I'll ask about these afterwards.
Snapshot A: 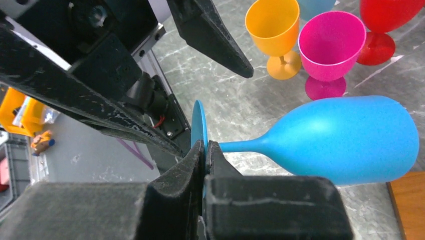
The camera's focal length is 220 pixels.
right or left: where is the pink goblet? right
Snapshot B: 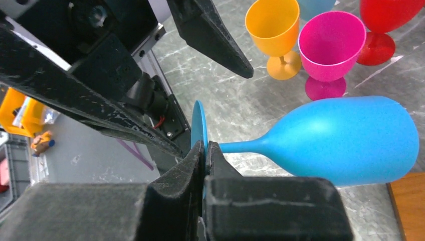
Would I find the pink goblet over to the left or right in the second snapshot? right
